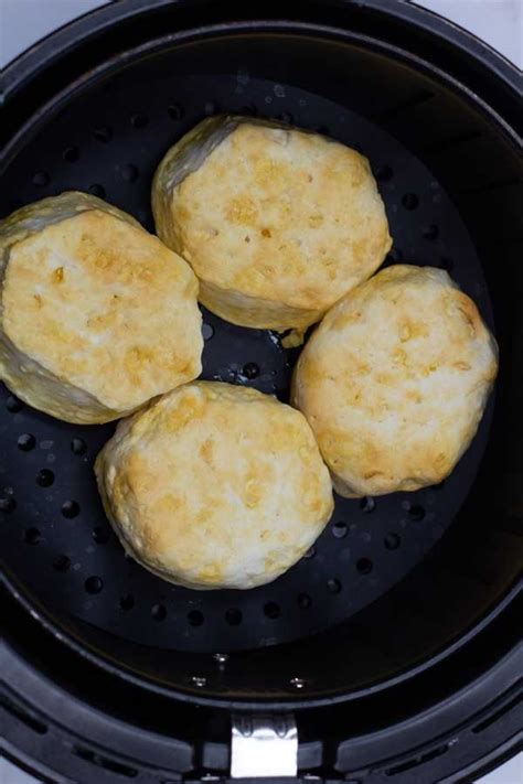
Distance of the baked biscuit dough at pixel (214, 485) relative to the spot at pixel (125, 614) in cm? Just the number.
6.3
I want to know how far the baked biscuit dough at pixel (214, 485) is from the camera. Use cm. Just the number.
50.1
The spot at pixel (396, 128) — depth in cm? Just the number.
54.1
